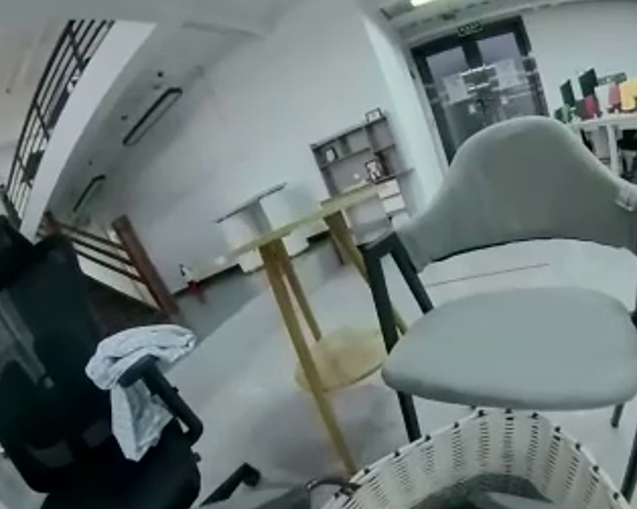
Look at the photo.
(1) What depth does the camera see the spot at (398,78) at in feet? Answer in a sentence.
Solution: By my estimate, the spot at (398,78) is 10.9 ft from the camera.
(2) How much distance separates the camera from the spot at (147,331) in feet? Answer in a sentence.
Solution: The camera sees the spot at (147,331) at a depth of 1.9 ft.
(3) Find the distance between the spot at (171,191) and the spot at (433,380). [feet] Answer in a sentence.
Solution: Measured point to point, the spot at (171,191) and the spot at (433,380) are 16.2 ft apart.
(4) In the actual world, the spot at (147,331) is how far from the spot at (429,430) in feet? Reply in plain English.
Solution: Straight-line distance, the spot at (147,331) to the spot at (429,430): 2.7 ft.
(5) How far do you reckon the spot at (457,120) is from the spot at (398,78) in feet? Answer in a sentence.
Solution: The straight-line distance between the spot at (457,120) and the spot at (398,78) is 6.0 ft.
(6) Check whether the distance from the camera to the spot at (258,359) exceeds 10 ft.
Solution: No.
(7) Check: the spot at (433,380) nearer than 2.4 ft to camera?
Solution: Yes.
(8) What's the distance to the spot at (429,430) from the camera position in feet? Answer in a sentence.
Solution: In camera coordinates, the spot at (429,430) has a depth of 2.6 ft.
